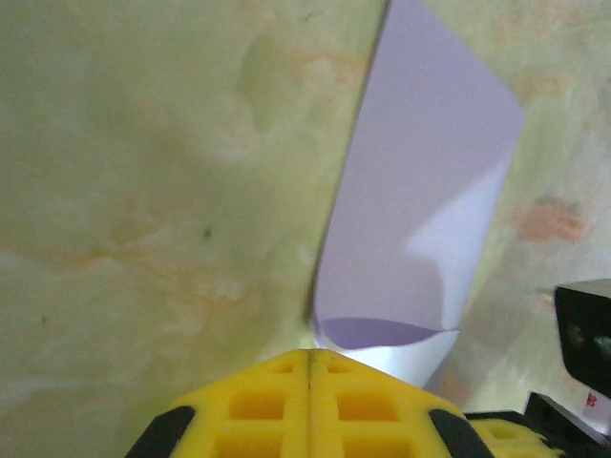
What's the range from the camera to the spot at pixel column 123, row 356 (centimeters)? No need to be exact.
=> 7 cm
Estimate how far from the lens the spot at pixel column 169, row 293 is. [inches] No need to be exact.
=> 3 in
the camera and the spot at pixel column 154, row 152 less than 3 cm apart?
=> nope
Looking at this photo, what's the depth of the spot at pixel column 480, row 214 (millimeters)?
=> 170 mm
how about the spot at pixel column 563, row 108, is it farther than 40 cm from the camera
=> nope
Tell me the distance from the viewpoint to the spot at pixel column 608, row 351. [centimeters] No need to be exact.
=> 14 cm
